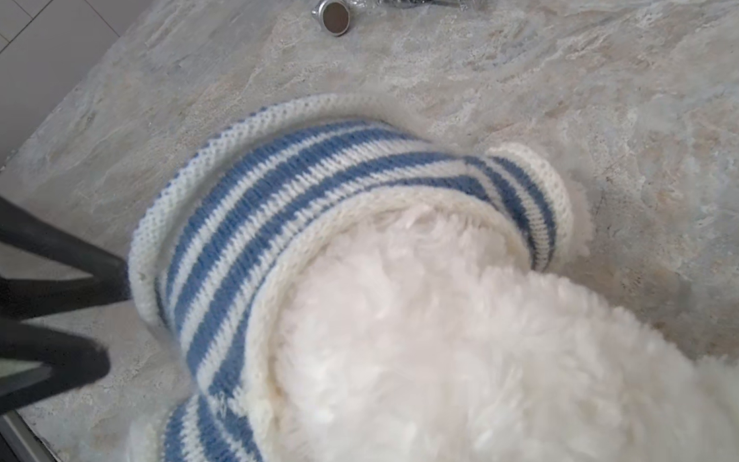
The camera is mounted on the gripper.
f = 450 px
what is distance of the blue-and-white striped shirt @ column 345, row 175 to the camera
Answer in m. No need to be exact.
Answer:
0.14
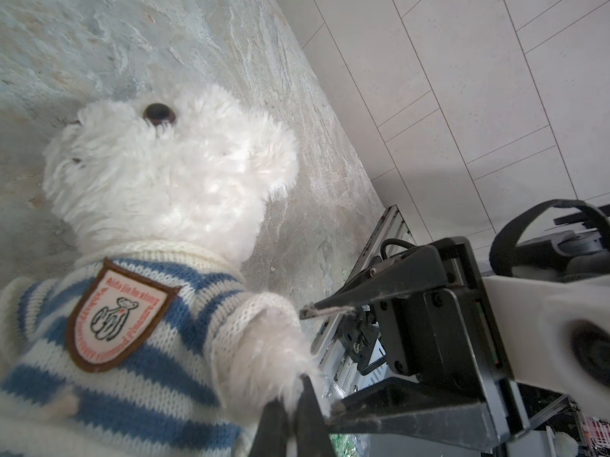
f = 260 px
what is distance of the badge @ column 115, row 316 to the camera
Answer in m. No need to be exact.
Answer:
0.09
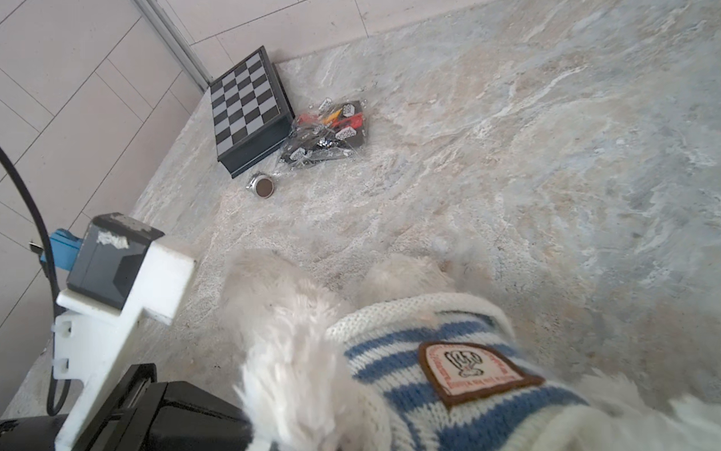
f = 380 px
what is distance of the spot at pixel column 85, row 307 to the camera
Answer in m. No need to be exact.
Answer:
0.14
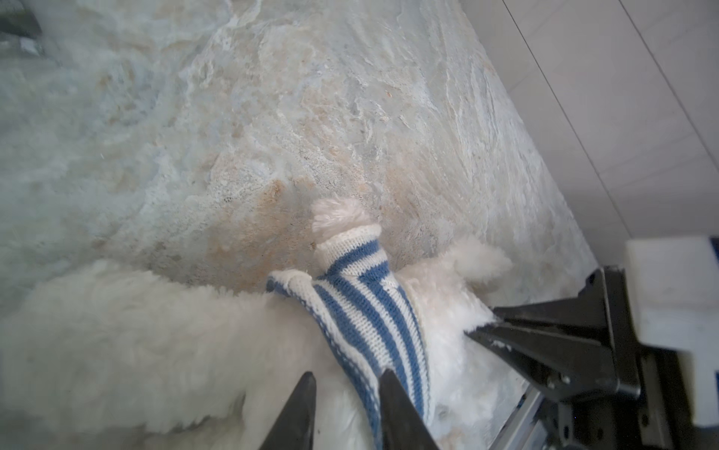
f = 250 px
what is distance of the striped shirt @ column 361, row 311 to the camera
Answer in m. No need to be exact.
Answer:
0.14
